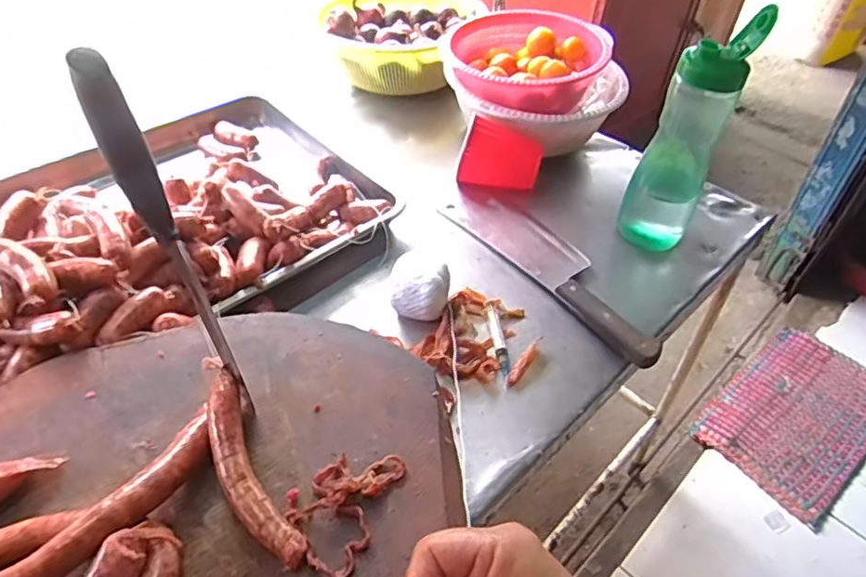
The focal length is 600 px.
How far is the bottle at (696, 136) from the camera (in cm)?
72.1
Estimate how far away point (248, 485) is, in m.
0.424
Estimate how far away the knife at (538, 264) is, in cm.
74.8
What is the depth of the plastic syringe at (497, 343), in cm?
65.3
